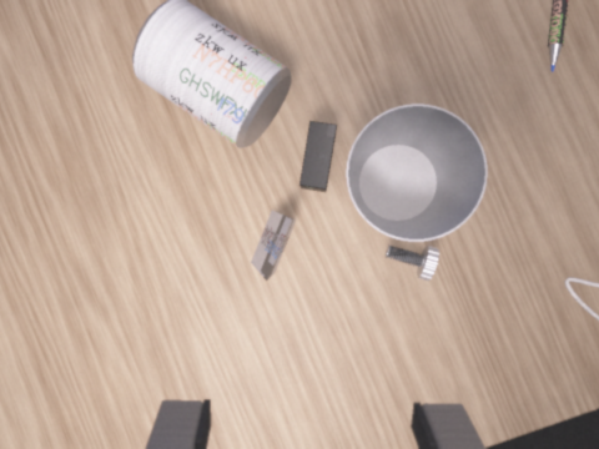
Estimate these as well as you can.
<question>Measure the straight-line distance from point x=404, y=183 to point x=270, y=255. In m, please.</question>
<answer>0.13 meters</answer>
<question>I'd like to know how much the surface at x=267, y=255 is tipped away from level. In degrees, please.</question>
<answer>69°</answer>
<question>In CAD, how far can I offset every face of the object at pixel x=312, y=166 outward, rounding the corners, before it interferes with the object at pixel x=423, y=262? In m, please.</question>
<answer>0.07 meters</answer>
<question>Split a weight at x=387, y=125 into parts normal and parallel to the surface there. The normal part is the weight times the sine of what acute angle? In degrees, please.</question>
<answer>9°</answer>
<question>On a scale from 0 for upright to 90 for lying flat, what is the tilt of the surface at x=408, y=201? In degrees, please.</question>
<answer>90°</answer>
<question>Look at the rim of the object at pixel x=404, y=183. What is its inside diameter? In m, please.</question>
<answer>0.09 meters</answer>
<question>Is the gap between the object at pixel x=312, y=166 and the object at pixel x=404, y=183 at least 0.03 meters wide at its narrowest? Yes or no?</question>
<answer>no</answer>
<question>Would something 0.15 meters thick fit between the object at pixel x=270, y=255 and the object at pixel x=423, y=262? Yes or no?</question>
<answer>no</answer>
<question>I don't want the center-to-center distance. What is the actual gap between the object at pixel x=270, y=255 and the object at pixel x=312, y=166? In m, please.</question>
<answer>0.03 meters</answer>
